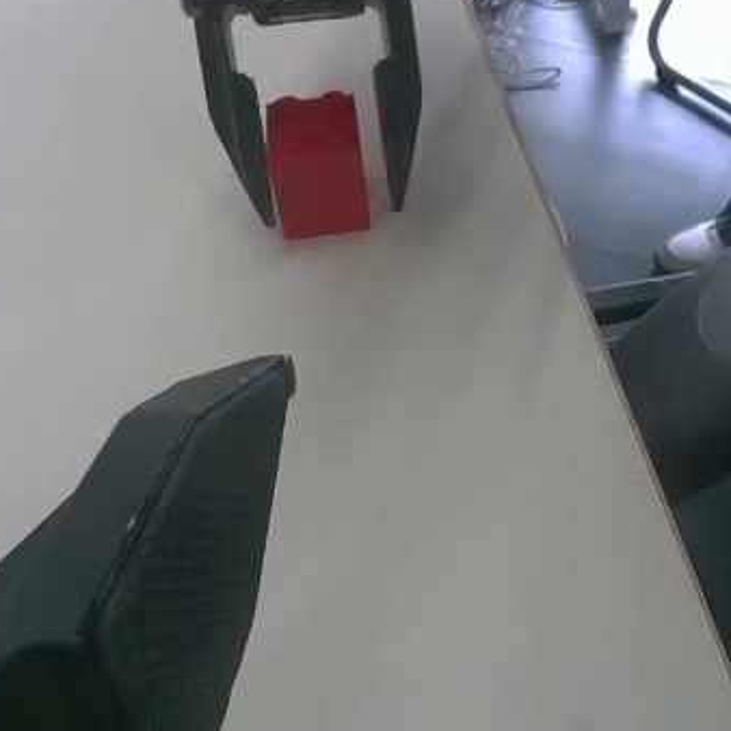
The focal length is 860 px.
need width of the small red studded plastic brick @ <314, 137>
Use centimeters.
Close to 2.9 cm.
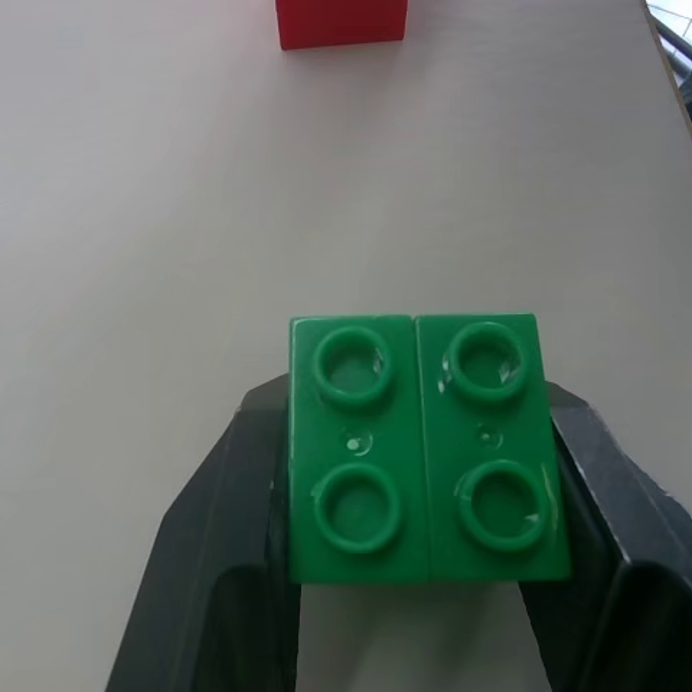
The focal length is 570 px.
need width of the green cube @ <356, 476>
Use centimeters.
Close to 1.7 cm.
